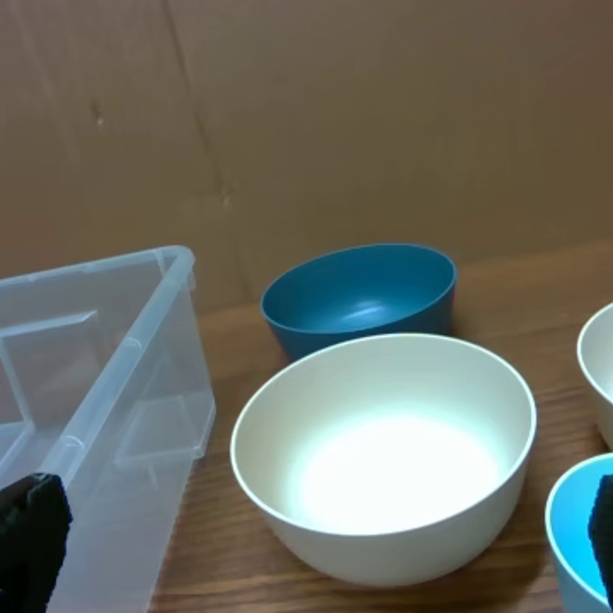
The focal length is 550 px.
Determine whether the white bowl at pixel [377, 452] is within 13 centimeters of the end-effector fingertips. Answer: No.
